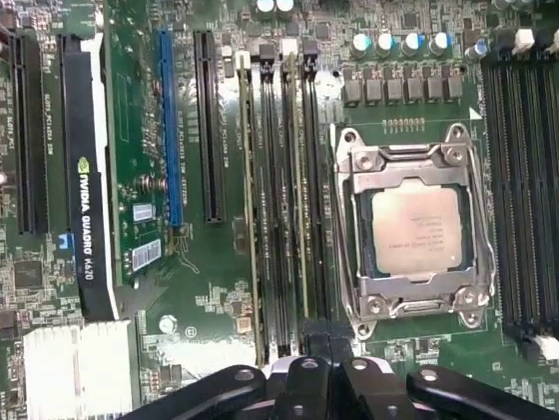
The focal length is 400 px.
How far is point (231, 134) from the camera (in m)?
0.191
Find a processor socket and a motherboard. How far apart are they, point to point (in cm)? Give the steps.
Processor socket: pixel (412, 229), depth ~ 19.0 cm
Motherboard: pixel (179, 235), depth ~ 18.7 cm
Difference across the image ~ 11.1 cm
Depth difference = 19.0 - 18.7 = 0.3 cm
Total distance = sqrt(difference across the image**2 + depth difference**2) = sqrt(11.1**2 + 0.3**2) = 11.1 cm
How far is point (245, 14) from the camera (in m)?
0.193
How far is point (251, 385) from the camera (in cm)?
10.1
